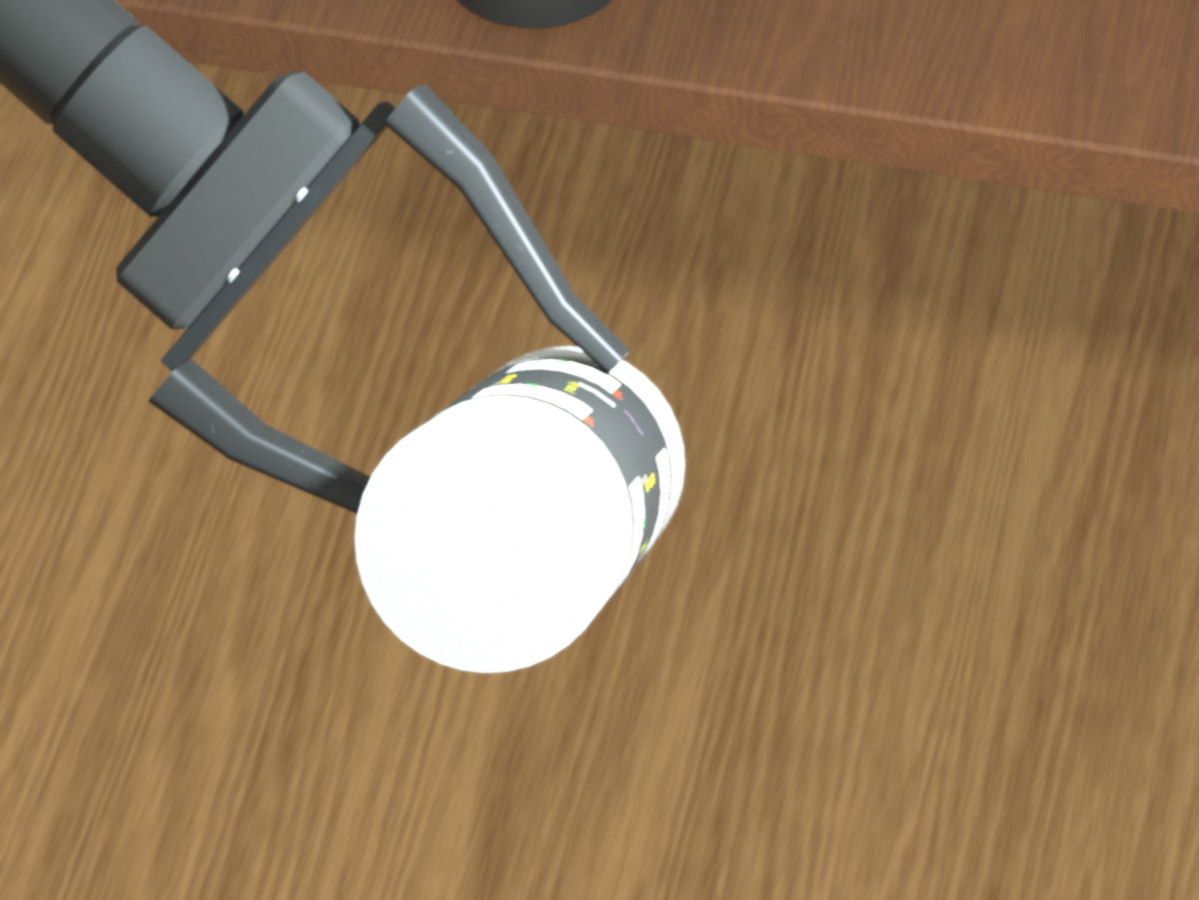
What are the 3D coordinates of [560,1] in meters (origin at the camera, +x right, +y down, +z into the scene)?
(-0.016, -0.184, 2.073)

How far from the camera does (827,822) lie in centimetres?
288.1

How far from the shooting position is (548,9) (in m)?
2.075

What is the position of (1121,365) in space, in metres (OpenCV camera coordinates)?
(0.323, -0.052, 3.134)

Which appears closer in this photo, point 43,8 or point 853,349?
point 43,8

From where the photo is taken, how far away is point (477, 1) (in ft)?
6.832

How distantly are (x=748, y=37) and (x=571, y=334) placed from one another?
515 mm

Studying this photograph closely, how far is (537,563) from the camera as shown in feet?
4.789

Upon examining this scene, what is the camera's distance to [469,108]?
329.6 centimetres

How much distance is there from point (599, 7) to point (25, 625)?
3.278 feet

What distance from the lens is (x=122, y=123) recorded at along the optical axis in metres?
1.590

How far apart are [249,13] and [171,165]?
512 millimetres

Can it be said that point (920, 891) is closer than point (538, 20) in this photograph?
No

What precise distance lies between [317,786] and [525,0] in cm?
91.8

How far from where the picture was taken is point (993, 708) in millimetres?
2940

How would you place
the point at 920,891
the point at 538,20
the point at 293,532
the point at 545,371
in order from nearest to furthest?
the point at 545,371
the point at 538,20
the point at 920,891
the point at 293,532

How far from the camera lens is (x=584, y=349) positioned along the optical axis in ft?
5.222
